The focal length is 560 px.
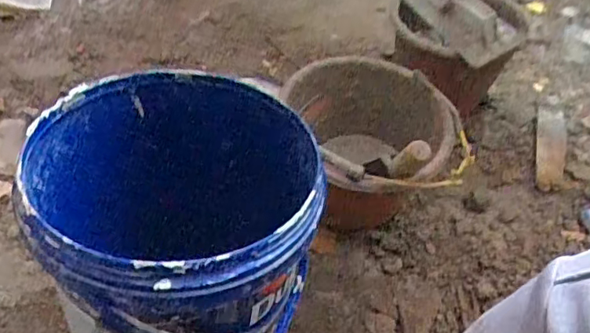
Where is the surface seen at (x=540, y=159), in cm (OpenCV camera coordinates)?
(44.4, -1.3, 101.2)

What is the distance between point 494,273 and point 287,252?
0.497 metres

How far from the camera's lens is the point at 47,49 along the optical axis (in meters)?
1.185

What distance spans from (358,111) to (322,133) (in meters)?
0.094

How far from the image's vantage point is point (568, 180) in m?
0.984

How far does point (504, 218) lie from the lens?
37.47 inches

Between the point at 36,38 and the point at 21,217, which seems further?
the point at 36,38

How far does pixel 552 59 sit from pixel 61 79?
1.038 meters

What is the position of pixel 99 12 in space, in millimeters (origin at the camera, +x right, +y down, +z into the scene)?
(-436, -342, 1248)

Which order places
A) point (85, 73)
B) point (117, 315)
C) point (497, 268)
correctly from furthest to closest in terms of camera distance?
1. point (85, 73)
2. point (497, 268)
3. point (117, 315)

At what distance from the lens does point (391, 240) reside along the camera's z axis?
2.965ft

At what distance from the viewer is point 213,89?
25.53 inches

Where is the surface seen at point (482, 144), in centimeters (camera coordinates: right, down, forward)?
(35.1, -4.0, 104.6)

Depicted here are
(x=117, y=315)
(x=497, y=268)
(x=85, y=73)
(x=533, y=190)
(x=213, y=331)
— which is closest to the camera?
(x=117, y=315)

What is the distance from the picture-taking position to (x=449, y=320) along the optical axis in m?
0.835

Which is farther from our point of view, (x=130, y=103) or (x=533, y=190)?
(x=533, y=190)

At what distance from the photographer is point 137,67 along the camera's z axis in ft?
3.854

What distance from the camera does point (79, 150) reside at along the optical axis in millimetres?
642

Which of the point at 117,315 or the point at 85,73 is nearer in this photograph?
the point at 117,315

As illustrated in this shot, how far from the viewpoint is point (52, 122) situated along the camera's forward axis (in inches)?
23.14

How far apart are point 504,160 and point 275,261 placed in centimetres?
67.5

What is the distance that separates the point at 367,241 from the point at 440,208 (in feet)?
0.487

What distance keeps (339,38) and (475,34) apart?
434 millimetres
